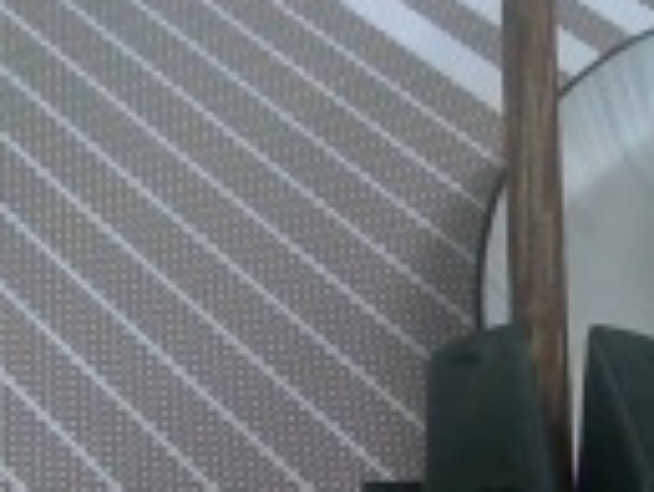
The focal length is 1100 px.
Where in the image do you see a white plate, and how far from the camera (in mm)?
(621,159), 235 mm

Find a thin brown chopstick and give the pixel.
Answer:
(534,83)

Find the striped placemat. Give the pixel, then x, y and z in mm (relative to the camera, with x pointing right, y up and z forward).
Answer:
[88,210], at (-52, 7, 253)

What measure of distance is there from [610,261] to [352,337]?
0.183 feet

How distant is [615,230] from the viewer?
0.747 ft

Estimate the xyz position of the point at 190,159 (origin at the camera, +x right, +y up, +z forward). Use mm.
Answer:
(-30, 19, 261)

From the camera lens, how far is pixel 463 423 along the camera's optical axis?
89mm

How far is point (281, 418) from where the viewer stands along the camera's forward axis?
21.8 cm

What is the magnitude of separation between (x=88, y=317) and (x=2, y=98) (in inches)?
2.69

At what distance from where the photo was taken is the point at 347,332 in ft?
0.754

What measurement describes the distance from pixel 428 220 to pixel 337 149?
1.16 inches

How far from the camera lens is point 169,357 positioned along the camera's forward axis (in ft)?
0.748

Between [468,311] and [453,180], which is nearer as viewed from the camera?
[468,311]

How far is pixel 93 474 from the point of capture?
0.698 ft

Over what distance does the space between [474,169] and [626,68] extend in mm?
42

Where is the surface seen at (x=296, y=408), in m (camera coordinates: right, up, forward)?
(-0.006, -0.033, 0.219)

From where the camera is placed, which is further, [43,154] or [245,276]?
[43,154]

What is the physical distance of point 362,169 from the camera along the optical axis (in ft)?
0.843

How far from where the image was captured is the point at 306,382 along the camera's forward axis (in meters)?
0.223

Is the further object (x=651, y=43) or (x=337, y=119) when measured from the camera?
(x=337, y=119)
